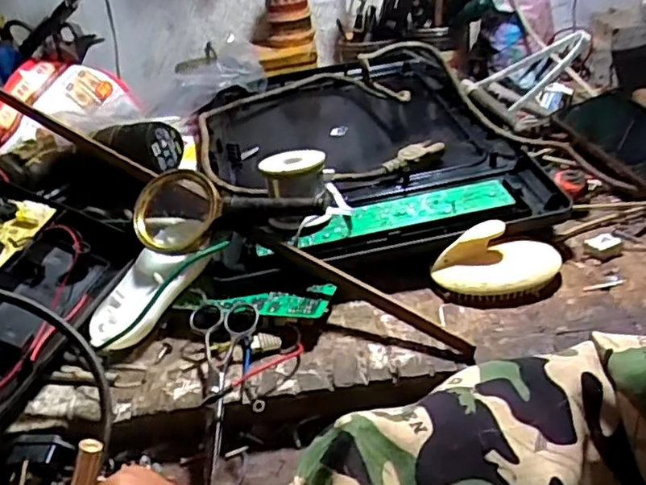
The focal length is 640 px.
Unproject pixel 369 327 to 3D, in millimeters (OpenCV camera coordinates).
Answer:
(32, 59, 440)

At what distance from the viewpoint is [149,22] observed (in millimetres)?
858

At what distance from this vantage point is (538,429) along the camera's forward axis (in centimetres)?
31.6

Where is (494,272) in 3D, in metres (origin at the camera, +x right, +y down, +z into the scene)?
(0.122, 0.021, 0.451)

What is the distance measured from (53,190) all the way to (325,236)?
27.0 cm

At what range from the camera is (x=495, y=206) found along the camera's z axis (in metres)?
0.498

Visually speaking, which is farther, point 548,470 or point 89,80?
point 89,80

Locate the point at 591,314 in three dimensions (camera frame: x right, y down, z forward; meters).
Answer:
(0.180, 0.048, 0.427)

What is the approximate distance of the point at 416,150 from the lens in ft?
1.830

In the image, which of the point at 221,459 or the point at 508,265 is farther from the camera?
the point at 508,265

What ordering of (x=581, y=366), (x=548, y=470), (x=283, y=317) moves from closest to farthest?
1. (x=548, y=470)
2. (x=581, y=366)
3. (x=283, y=317)

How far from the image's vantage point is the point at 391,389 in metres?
0.396

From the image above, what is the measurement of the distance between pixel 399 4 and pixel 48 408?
23.08 inches

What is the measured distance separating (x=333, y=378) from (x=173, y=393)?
0.336 feet

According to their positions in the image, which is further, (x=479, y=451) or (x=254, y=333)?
(x=254, y=333)

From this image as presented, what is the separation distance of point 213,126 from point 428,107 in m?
0.256

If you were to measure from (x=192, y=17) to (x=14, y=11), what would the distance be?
23.1 centimetres

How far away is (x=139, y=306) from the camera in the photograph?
1.518 feet

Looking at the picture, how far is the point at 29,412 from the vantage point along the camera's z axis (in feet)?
1.308

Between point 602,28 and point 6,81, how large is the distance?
66.7cm

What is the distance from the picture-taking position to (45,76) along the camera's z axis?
2.278 feet

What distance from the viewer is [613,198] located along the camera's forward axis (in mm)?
566

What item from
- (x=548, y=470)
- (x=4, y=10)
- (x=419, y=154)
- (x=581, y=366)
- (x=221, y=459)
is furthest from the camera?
(x=4, y=10)
